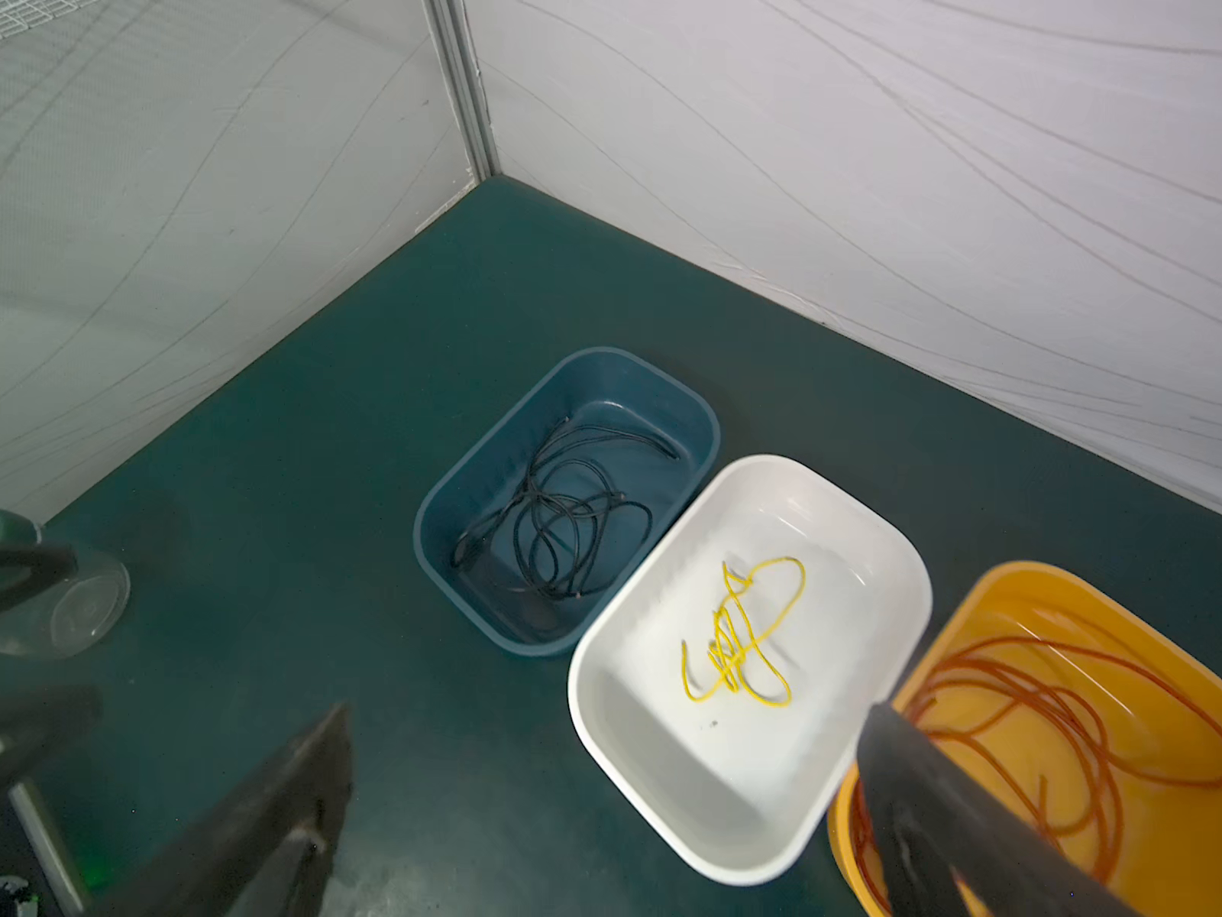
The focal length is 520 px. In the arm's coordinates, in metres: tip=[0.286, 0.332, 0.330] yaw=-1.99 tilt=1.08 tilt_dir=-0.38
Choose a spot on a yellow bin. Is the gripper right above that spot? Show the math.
Yellow bin: at (1193, 842)
Going straight down, the gripper lands at: (629, 798)
Gap right in the image ≈ 0.320 m
Gap up in the image ≈ -0.023 m
Image right, in the arm's axes = (cos(yaw), sin(yaw)) = (cos(-1.99), sin(-1.99)) = (-0.407, -0.913)
Image up, in the arm's axes = (-sin(yaw), cos(yaw)) = (0.913, -0.407)
Move = gap right · image right + gap up · image up = 0.320 · (-0.407, -0.913) + (-0.023) · (0.913, -0.407) = (-0.151, -0.283) m
New position = tip + move = (0.286, 0.332) + (-0.151, -0.283) = (0.135, 0.049) m
Distance to move = √((-0.151)² + (-0.283)²) = 0.321 m
Lined up (within 0.02 m)? 0.321 ≥ 0.02, so no
